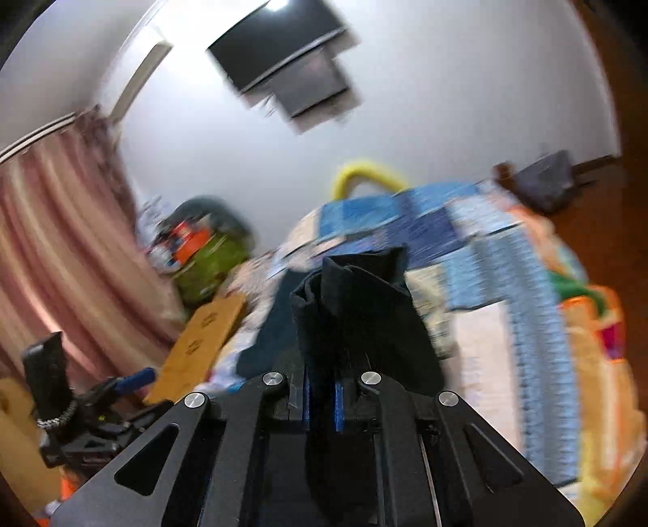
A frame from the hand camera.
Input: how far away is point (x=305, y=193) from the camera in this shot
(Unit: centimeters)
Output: About 156.6 cm from the camera.
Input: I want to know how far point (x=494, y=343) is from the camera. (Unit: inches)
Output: Looks like 10.5 in.
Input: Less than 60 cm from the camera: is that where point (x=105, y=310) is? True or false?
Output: false
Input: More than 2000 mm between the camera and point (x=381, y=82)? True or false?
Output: false
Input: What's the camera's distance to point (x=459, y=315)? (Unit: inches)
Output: 12.9 in from the camera.
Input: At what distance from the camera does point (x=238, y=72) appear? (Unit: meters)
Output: Roughly 1.068 m from the viewpoint.
